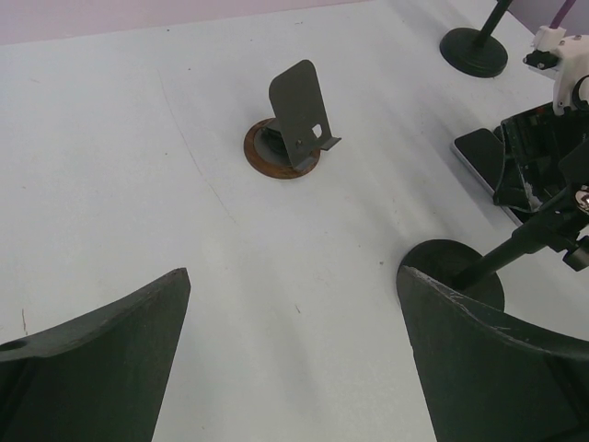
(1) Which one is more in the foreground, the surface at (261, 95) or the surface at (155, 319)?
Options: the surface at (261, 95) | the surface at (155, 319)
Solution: the surface at (155, 319)
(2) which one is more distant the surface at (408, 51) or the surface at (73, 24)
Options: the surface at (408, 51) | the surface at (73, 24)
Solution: the surface at (408, 51)
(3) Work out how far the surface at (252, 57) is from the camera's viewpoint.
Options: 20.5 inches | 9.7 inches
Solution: 20.5 inches
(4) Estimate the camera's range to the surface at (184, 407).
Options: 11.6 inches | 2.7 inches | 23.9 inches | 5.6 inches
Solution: 11.6 inches
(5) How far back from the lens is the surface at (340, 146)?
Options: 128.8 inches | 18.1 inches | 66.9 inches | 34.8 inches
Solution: 18.1 inches
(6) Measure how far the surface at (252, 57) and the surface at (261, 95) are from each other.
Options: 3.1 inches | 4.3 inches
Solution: 3.1 inches
